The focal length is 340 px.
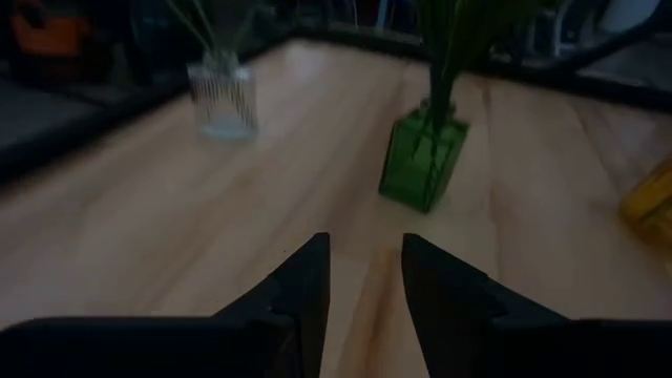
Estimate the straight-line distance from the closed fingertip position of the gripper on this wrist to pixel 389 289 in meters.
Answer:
0.137

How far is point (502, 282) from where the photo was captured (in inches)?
9.85

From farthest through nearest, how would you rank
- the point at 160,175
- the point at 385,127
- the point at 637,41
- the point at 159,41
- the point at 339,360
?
the point at 159,41, the point at 637,41, the point at 385,127, the point at 160,175, the point at 339,360

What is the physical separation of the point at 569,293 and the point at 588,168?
0.222m

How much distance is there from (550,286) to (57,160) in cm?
43.0

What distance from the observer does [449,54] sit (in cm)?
22.4

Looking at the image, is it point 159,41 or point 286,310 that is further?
point 159,41

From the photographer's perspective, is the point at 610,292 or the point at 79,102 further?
the point at 79,102

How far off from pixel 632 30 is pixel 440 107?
52.6cm

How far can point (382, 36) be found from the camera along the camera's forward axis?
70.0 centimetres

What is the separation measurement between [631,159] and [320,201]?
0.415 m

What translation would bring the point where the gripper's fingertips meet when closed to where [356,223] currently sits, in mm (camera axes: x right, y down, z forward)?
(5, 7, 175)

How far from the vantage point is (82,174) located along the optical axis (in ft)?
0.972

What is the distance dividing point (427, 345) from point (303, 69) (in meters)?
0.541

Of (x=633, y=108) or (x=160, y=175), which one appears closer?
(x=160, y=175)

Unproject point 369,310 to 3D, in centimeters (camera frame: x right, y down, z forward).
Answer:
(2.0, 7.7, 22.1)

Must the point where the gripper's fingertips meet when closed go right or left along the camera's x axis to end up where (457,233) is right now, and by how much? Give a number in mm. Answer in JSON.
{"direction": "right", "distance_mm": 91}

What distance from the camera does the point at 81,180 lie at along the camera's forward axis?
0.291 m

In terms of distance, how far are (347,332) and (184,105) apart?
348 millimetres

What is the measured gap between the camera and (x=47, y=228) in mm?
246

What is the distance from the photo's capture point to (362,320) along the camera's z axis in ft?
0.702

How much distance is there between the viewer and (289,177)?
32.4cm

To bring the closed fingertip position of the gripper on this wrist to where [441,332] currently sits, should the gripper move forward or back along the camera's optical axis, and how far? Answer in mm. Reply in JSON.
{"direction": "back", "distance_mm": 33}

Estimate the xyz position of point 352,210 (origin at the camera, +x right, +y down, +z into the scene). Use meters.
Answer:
(0.012, 0.016, 0.297)

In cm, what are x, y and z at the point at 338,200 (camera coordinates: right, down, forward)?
(0.0, 0.7, 30.6)

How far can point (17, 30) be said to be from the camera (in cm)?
205.7

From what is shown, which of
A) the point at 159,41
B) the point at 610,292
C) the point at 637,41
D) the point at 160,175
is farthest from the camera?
the point at 159,41
